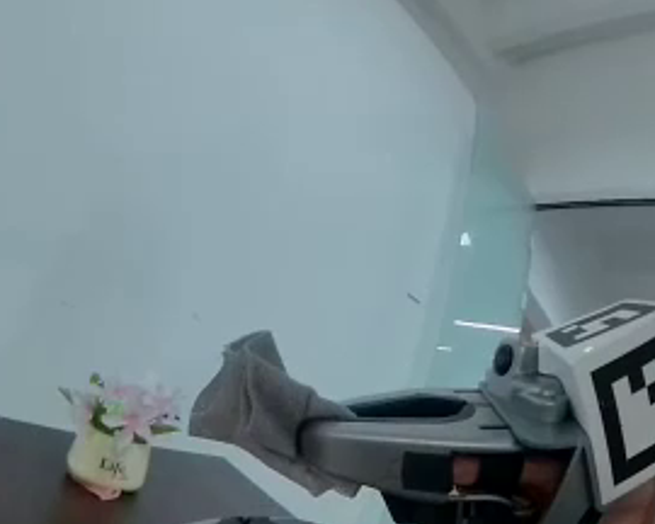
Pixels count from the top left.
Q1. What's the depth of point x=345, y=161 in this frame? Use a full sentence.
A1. Measured from the camera, point x=345, y=161 is 1.174 m away.

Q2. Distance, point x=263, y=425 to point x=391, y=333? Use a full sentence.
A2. Measured point to point, point x=263, y=425 and point x=391, y=333 are 1.169 m apart.

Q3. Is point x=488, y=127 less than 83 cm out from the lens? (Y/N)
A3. N

